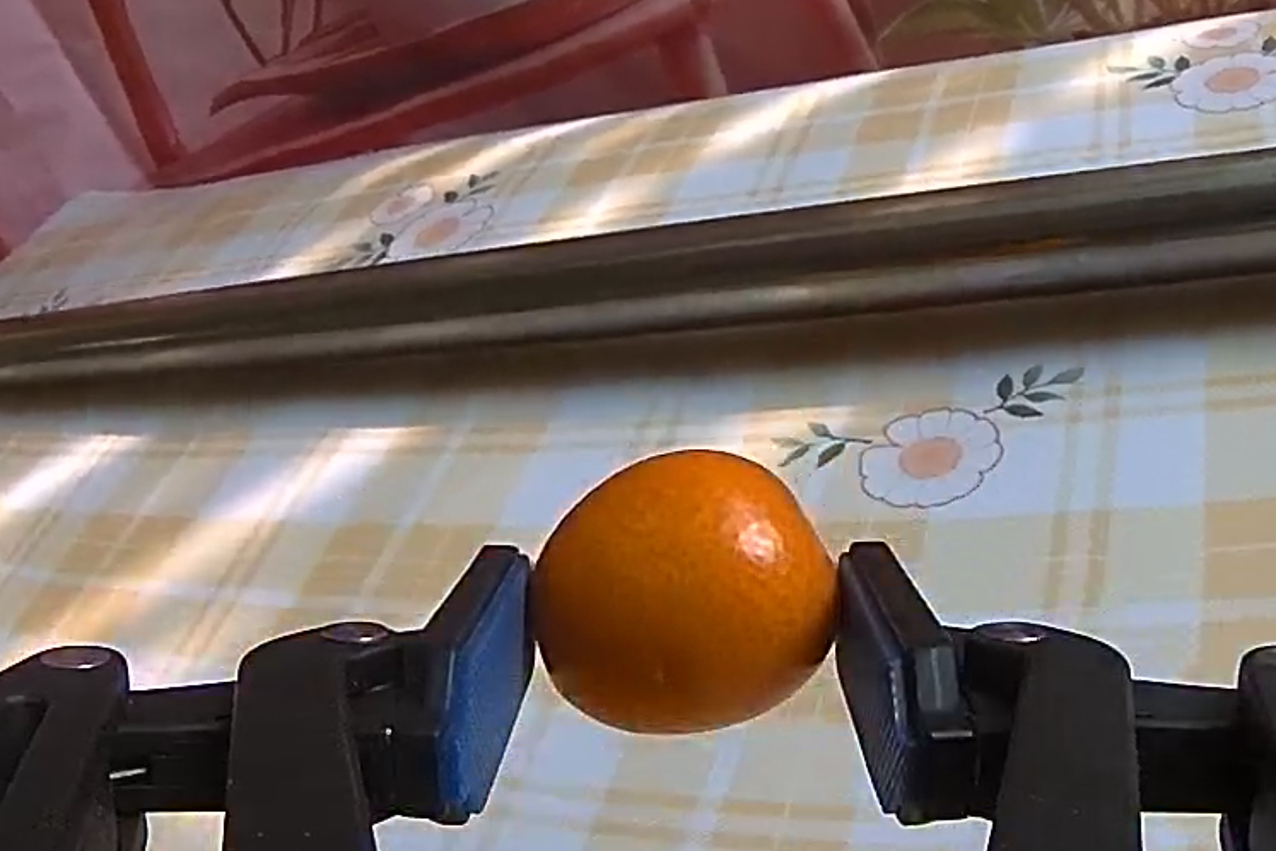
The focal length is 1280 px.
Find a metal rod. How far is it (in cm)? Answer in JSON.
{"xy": [1259, 212], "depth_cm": 25.2}
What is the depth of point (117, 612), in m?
0.31
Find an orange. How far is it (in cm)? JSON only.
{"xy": [680, 590], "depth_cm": 12.2}
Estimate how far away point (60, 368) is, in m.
0.42
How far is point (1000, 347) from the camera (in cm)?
27.9
